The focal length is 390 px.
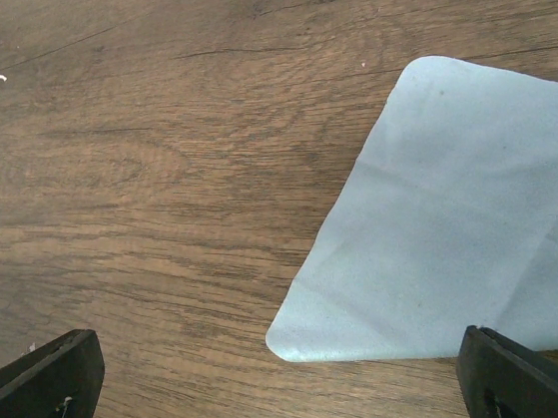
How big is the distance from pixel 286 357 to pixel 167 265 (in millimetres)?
81

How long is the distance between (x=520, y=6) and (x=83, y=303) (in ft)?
0.841

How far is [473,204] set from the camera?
0.463ft

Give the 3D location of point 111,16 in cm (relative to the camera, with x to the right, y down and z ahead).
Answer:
(-11.9, -13.7, 27.3)

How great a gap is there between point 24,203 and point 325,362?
0.240 metres

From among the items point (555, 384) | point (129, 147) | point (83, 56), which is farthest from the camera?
point (83, 56)

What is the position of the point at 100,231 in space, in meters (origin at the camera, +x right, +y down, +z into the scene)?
(-0.107, 0.014, 0.230)

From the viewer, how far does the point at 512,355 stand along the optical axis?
7.7cm

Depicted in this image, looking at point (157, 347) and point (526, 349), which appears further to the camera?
point (157, 347)

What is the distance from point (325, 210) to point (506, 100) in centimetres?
8.0

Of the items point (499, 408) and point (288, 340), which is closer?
point (499, 408)

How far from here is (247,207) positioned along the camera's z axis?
186 mm

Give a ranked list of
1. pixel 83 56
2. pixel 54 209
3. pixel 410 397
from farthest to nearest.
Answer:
pixel 83 56, pixel 54 209, pixel 410 397

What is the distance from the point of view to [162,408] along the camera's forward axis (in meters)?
0.184

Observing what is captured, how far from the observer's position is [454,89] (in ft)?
0.504

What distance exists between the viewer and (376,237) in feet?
0.507

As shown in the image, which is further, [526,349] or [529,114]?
[529,114]

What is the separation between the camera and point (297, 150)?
0.181m

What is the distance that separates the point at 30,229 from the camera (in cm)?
26.1

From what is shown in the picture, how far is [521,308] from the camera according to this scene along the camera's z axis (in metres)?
0.126

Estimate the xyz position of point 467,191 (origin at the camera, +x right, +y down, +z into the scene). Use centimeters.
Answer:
(6.9, -0.7, 14.3)

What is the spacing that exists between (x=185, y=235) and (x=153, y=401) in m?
0.082

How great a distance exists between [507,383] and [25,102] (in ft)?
1.156
